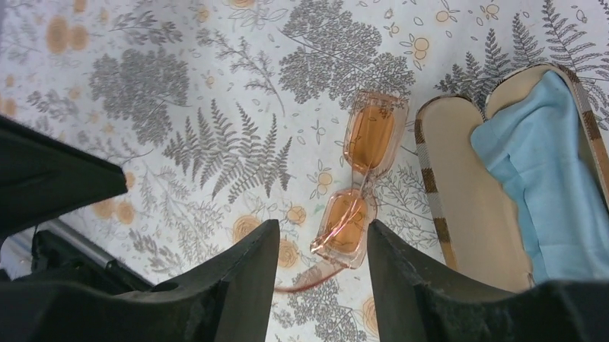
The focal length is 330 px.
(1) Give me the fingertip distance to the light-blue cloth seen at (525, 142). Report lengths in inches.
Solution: 6.2 inches.
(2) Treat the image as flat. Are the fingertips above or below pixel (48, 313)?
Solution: Above.
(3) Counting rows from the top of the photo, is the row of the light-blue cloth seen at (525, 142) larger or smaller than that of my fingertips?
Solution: Smaller.
